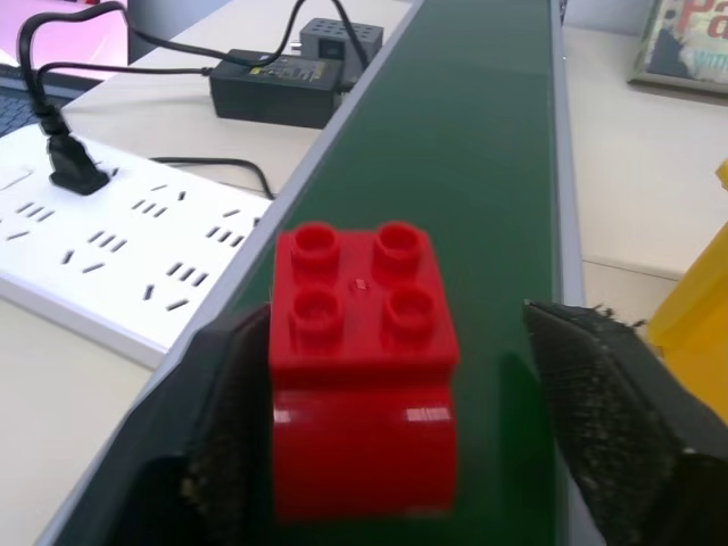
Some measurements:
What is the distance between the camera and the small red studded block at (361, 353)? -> 7.7 centimetres
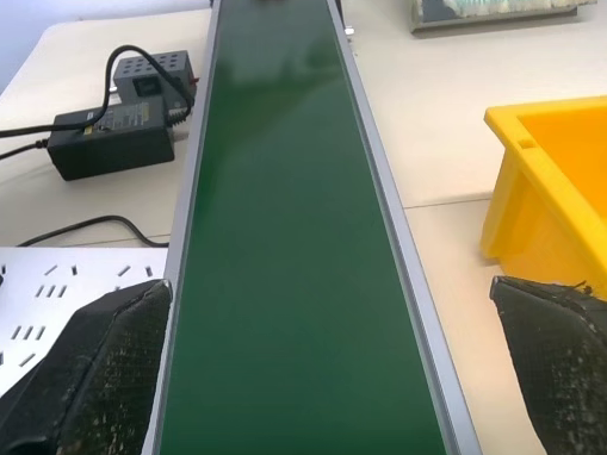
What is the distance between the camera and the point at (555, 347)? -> 7.8 centimetres
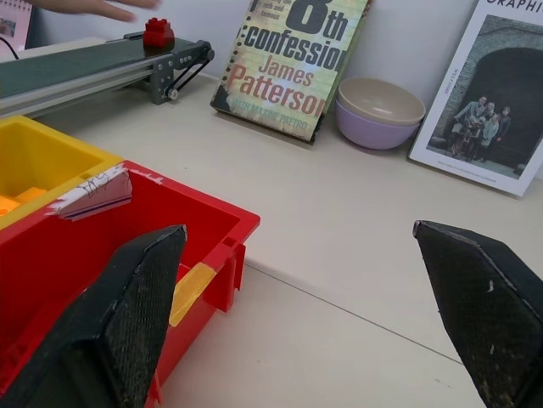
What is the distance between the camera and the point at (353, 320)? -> 27.4 centimetres
